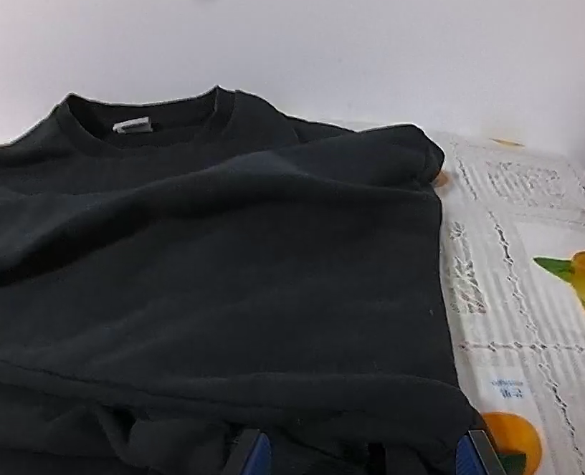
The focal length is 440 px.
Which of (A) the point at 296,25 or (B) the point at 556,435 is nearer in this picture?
(B) the point at 556,435

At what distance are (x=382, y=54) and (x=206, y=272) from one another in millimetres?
318

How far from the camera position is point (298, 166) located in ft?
0.981

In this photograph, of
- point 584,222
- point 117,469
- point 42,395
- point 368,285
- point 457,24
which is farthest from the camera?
point 457,24

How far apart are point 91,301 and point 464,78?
41.4 centimetres

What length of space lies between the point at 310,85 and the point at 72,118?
24.7 cm

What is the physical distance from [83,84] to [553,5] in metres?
0.521

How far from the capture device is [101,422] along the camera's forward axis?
0.549ft

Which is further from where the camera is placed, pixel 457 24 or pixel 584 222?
pixel 457 24

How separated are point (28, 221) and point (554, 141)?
53.3cm

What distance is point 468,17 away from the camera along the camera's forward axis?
40.5 centimetres

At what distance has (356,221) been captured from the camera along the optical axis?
0.880ft

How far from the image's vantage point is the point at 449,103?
45.5 cm

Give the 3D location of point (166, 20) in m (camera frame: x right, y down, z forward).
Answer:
(-0.138, -0.234, 0.424)

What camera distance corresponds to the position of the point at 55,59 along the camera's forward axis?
1.447ft

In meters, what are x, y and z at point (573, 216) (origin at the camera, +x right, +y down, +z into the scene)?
(0.233, -0.027, 0.324)

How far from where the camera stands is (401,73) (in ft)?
1.458

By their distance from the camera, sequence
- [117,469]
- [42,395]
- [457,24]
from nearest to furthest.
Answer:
[117,469] → [42,395] → [457,24]

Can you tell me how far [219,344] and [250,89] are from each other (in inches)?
13.38

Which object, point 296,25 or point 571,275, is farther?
point 296,25

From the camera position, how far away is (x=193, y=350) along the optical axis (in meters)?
0.190

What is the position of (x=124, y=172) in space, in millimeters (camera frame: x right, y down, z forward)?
(-143, -59, 361)

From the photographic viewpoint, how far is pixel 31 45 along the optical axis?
1.406 feet
